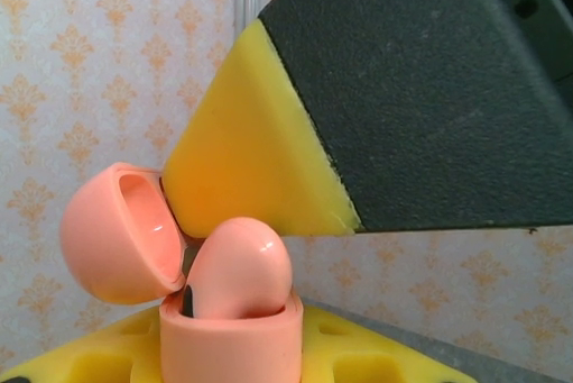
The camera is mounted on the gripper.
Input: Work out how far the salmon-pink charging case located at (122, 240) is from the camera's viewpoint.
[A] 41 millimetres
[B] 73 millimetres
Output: [B] 73 millimetres
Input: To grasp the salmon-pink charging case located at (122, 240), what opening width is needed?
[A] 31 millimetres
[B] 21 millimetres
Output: [B] 21 millimetres
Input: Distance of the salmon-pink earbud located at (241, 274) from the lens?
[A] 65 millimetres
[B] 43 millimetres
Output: [A] 65 millimetres
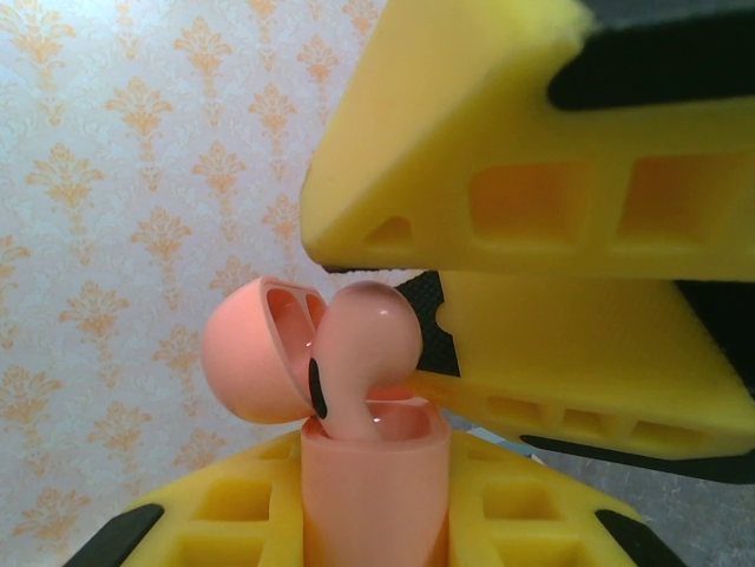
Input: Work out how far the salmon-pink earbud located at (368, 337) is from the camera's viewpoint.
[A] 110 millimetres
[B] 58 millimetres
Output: [B] 58 millimetres
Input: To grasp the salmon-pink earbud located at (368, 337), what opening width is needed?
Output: 13 millimetres
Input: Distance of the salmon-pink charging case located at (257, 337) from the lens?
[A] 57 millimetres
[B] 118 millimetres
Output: [A] 57 millimetres
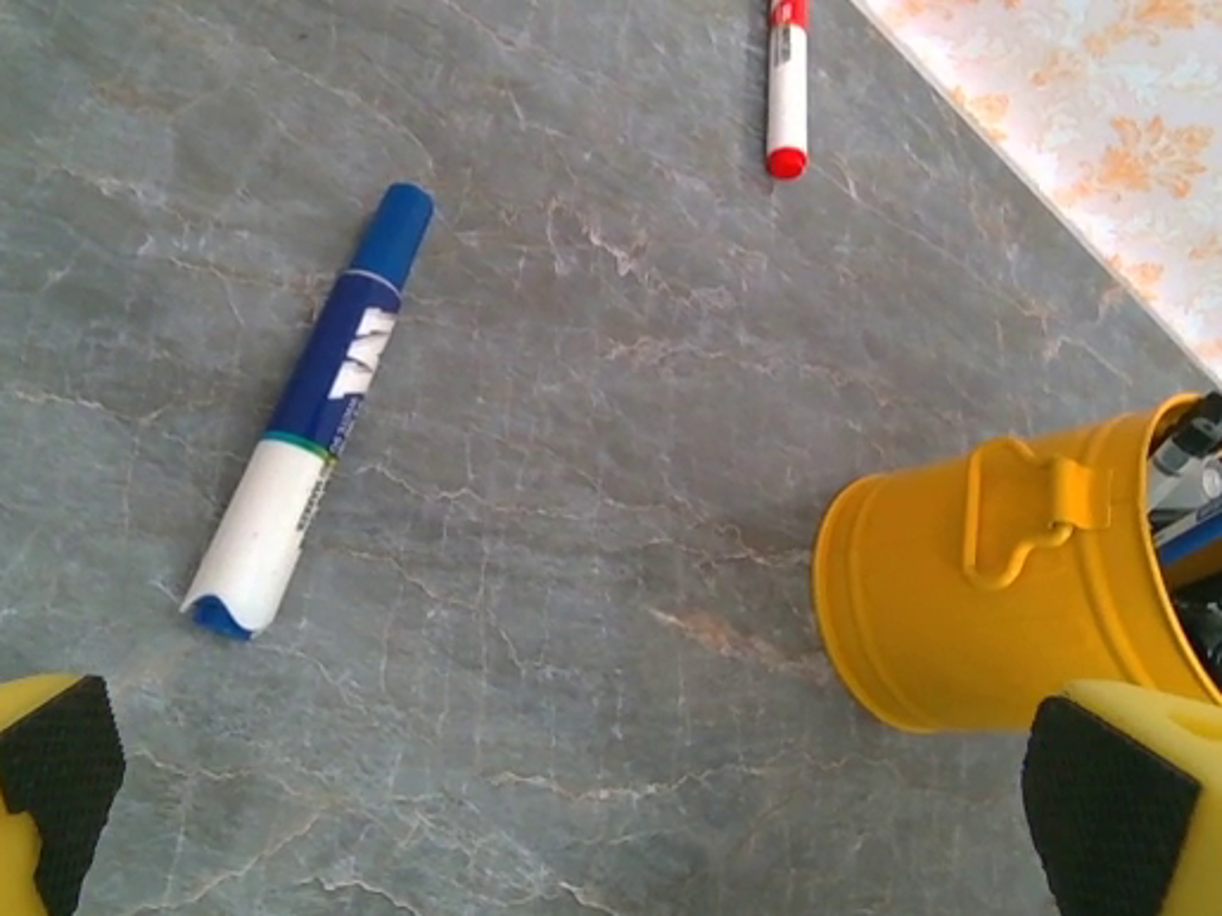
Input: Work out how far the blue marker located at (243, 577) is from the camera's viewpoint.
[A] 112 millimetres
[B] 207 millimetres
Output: [B] 207 millimetres
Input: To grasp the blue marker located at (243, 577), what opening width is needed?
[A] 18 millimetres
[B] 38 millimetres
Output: [A] 18 millimetres
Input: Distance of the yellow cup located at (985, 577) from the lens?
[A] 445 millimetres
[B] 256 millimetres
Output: [B] 256 millimetres
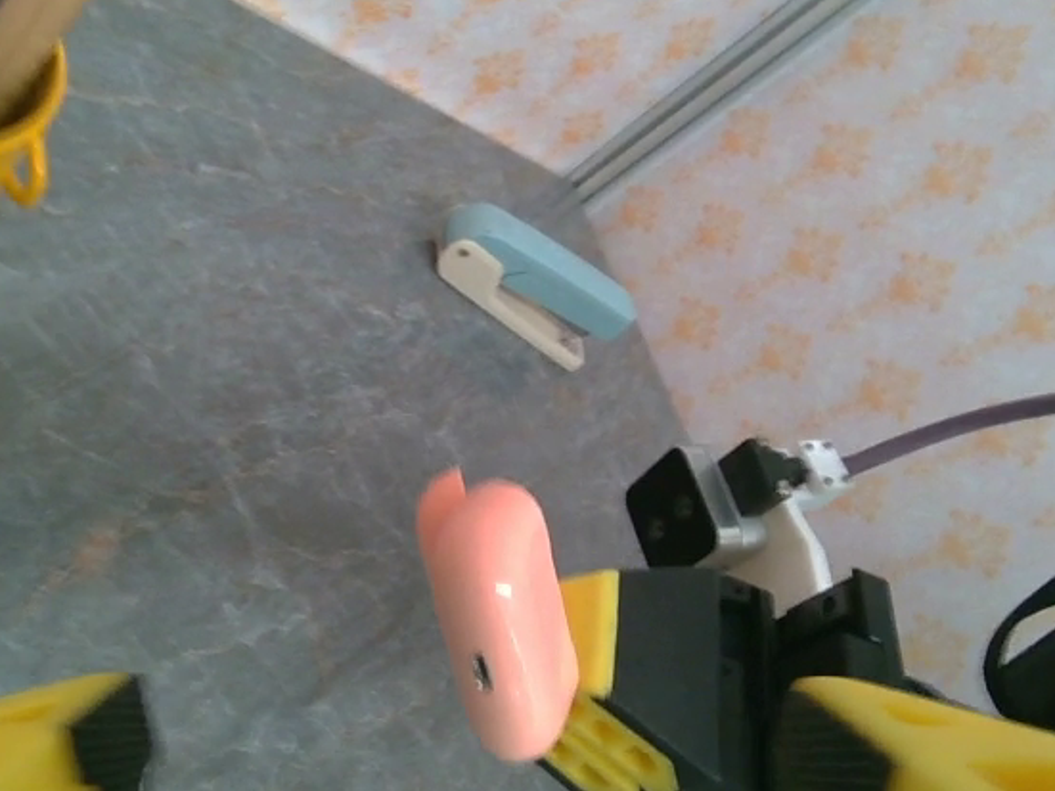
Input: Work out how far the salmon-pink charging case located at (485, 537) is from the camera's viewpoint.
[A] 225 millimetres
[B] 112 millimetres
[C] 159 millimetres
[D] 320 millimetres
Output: [C] 159 millimetres
